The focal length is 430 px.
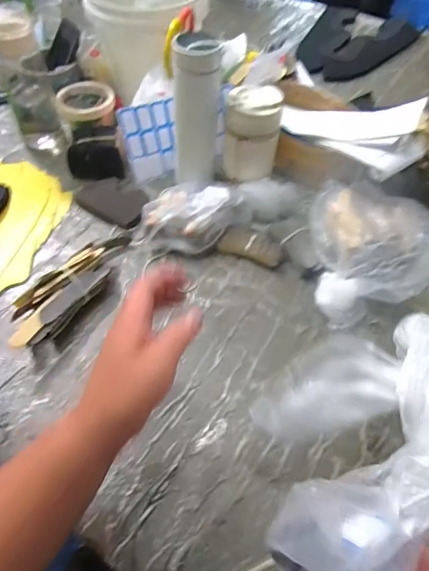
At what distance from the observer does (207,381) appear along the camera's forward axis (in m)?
0.50

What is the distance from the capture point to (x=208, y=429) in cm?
46.8

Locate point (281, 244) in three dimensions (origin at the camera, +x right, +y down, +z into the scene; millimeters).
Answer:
(93, -60, 592)

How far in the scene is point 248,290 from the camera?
57.5cm

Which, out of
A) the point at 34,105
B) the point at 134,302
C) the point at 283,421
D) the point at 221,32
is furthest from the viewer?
the point at 221,32

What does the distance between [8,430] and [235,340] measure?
261mm

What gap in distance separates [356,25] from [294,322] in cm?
86.6

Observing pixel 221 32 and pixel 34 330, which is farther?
pixel 221 32

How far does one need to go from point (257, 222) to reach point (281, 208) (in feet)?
0.14

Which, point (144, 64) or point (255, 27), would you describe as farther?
point (255, 27)

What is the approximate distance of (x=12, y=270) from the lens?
571mm

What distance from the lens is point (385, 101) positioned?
2.690 feet

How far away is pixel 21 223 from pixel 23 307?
0.17 m

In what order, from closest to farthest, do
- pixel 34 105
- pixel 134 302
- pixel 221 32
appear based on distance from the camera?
pixel 134 302, pixel 34 105, pixel 221 32

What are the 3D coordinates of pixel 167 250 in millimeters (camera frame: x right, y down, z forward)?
(-66, -52, 592)

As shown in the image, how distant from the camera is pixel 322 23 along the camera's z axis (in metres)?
0.97

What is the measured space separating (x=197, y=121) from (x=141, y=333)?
1.180 feet

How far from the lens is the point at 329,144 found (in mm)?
589

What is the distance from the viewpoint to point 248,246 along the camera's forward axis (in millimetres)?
586

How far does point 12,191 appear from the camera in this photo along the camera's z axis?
0.64m

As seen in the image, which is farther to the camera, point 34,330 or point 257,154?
point 257,154

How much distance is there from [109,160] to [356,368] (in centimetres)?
48.0

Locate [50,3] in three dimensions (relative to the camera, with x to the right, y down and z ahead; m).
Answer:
(-0.391, -0.674, 0.946)
